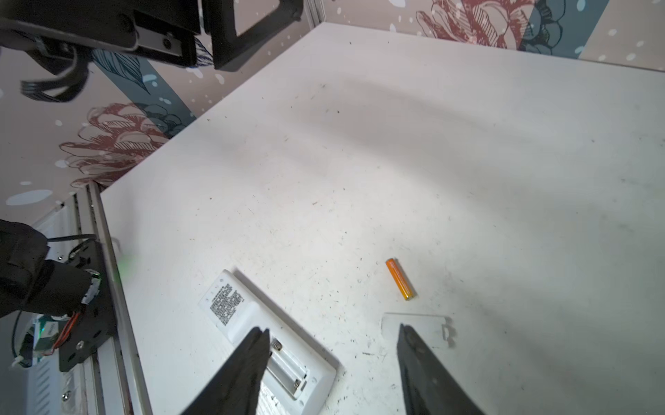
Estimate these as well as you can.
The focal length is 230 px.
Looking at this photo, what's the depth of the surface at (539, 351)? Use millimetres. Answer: The depth is 198 mm.
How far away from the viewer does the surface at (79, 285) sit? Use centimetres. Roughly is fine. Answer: Somewhere near 34 cm.
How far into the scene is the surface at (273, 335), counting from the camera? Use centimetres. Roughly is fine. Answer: About 25 cm.
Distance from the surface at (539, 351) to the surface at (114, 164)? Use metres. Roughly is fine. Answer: Straight line: 0.82 m.
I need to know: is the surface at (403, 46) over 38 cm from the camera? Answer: Yes
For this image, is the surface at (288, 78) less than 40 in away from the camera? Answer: Yes
